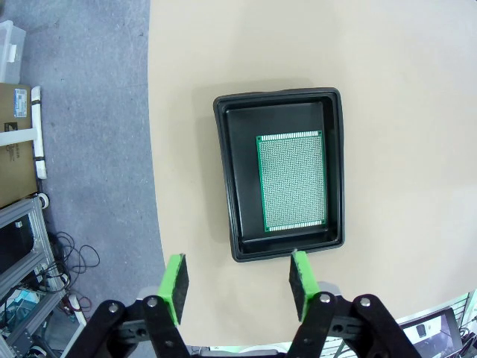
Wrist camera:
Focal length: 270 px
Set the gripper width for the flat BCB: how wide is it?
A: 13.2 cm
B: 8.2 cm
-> B: 8.2 cm
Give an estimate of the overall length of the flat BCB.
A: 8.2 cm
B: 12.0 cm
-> B: 12.0 cm
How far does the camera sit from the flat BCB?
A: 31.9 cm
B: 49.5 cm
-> A: 31.9 cm
